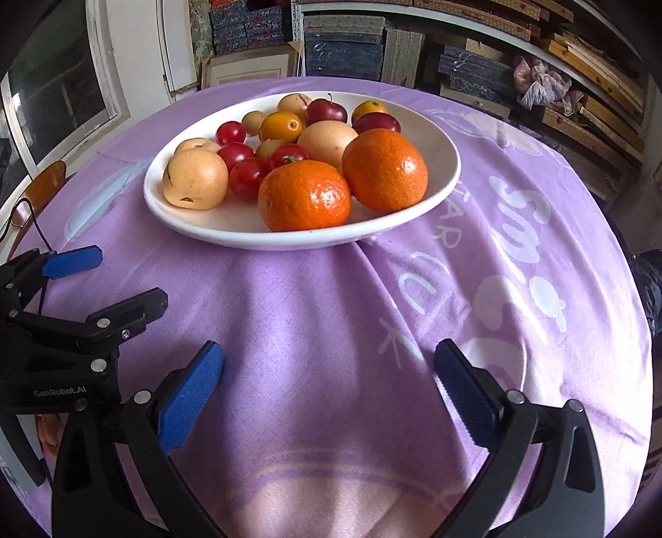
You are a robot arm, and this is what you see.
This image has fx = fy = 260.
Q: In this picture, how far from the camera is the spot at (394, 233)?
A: 156mm.
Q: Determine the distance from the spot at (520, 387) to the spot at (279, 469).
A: 119mm.
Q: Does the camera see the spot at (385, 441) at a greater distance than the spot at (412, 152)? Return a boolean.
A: False
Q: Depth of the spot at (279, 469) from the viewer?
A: 81mm.
